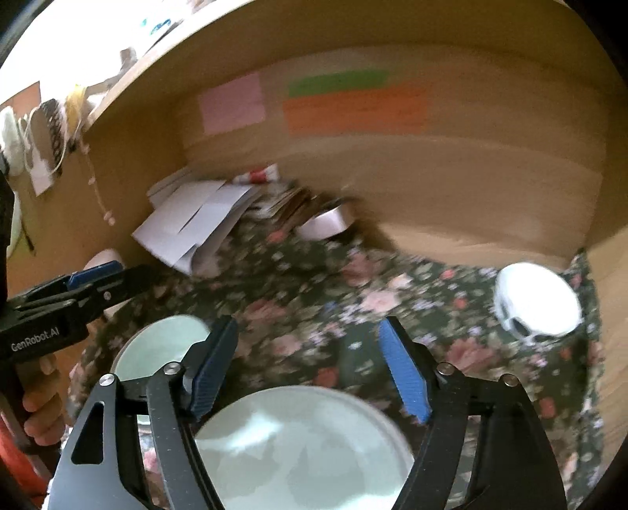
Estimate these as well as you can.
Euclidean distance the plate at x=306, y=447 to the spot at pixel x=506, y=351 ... 0.253 m
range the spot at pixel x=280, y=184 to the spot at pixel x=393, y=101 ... 0.219 m
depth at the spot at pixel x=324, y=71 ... 0.257 m
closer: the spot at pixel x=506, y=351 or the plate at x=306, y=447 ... the plate at x=306, y=447
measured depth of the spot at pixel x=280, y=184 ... 0.381 m
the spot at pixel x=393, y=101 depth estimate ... 0.250 m
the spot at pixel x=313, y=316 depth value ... 0.315 m
